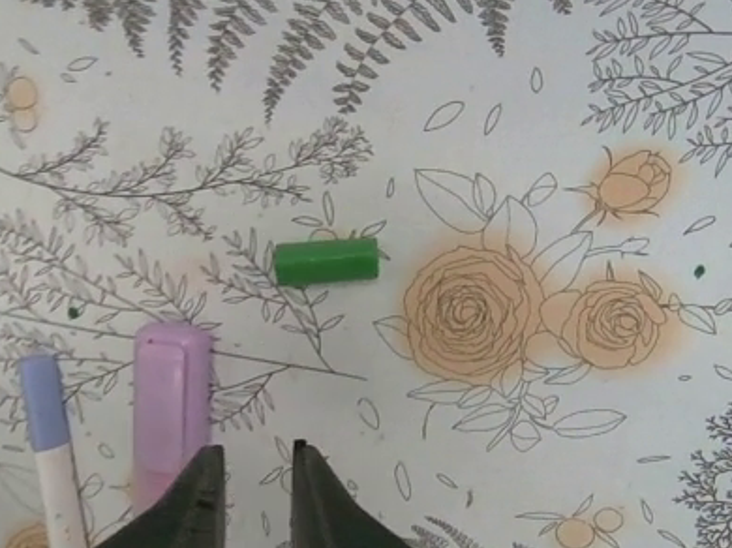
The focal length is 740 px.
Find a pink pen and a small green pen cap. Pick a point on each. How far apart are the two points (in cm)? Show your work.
Pink pen: pixel (171, 406), depth ≈ 22.4 cm
Small green pen cap: pixel (346, 258), depth ≈ 21.3 cm
Gap in the image plane ≈ 6.7 cm
Depth gap = 22.4 − 21.3 = 1.1 cm
Straight-line distance = √(gap in the image plane² + depth gap²) = √(6.7² + 1.1²) = 6.8 cm
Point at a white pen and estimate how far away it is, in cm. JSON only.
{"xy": [49, 434], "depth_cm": 24.3}
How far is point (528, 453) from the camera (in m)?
0.226
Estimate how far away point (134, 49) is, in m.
0.219
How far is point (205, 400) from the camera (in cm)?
23.1
